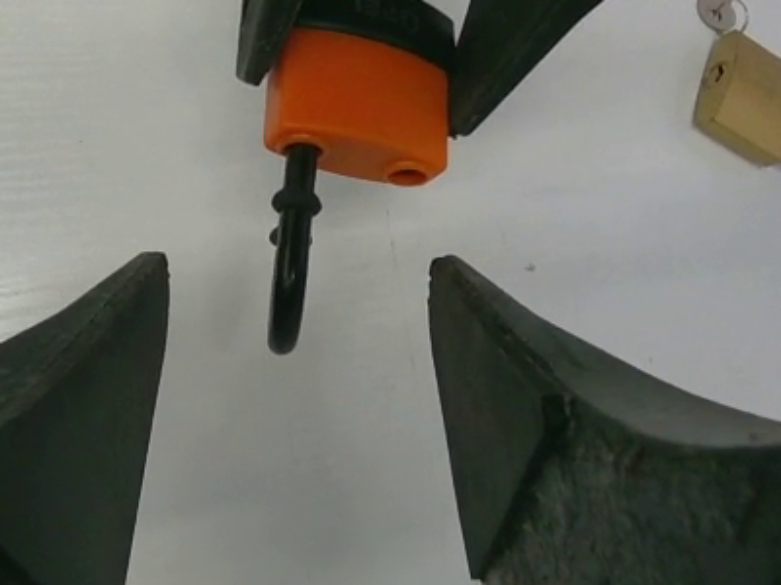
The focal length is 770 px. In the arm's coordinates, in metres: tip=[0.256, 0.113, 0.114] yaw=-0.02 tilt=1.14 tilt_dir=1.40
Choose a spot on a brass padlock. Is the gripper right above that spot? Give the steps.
Brass padlock: pixel (750, 102)
Going straight down, the gripper lands at: (286, 279)
Gap right in the image ≈ 0.228 m
Gap up in the image ≈ 0.092 m
Image right, in the arm's axes = (cos(yaw), sin(yaw)) = (cos(-0.02), sin(-0.02)) = (1.000, -0.020)
Image up, in the arm's axes = (-sin(yaw), cos(yaw)) = (0.020, 1.000)
Move = gap right × image right + gap up × image up = 0.228 × (1.000, -0.020) + 0.092 × (0.020, 1.000) = (0.230, 0.087) m
Target = tip + move = (0.256, 0.113) + (0.230, 0.087) = (0.486, 0.200) m
Distance to move = √(0.230² + 0.087²) = 0.246 m
Lined up (within 0.02 m)? 0.246 ≥ 0.02, so no
